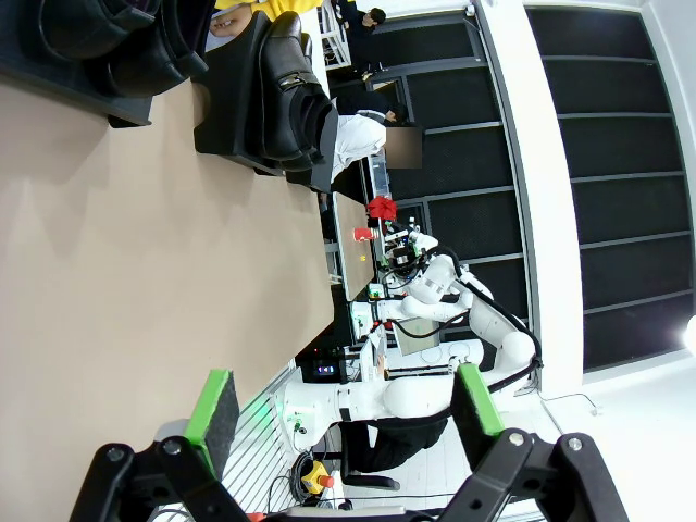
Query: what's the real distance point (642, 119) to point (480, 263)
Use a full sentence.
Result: The Euclidean distance from point (642, 119) to point (480, 263) measures 3.05 meters.
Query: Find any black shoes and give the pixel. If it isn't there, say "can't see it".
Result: (276, 94)
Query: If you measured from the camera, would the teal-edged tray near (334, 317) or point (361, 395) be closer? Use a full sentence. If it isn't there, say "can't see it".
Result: can't see it
